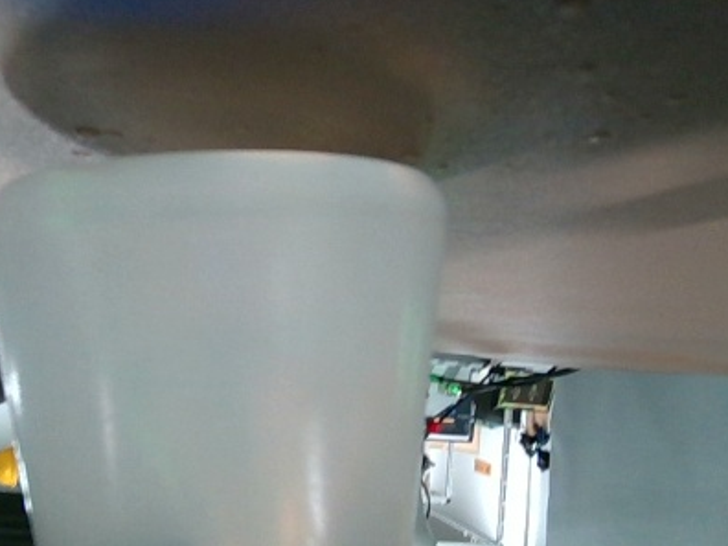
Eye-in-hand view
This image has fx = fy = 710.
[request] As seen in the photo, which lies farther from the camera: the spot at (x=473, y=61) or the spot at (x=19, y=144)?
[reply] The spot at (x=19, y=144)
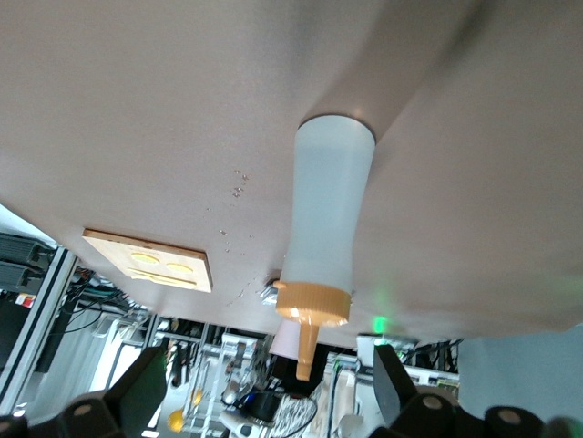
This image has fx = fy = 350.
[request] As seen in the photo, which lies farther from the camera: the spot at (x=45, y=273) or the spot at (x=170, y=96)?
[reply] The spot at (x=45, y=273)
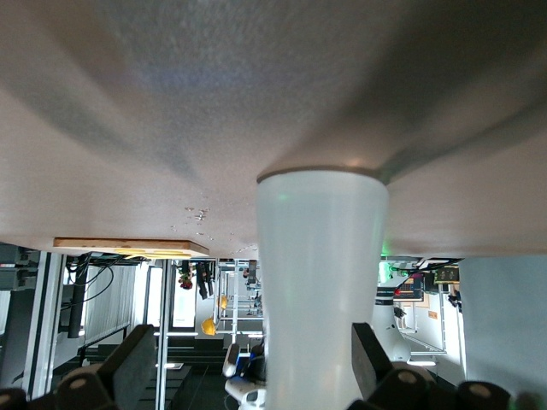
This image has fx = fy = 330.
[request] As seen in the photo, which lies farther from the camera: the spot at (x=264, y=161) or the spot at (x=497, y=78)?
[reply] The spot at (x=264, y=161)
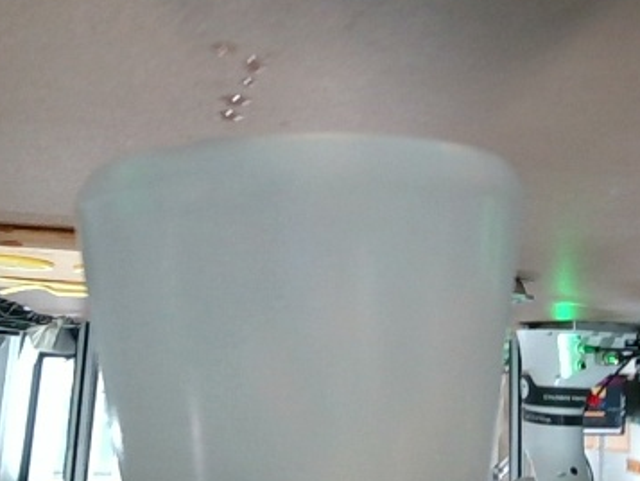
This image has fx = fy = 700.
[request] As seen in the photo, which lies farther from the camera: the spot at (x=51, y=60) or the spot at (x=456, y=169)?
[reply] The spot at (x=51, y=60)
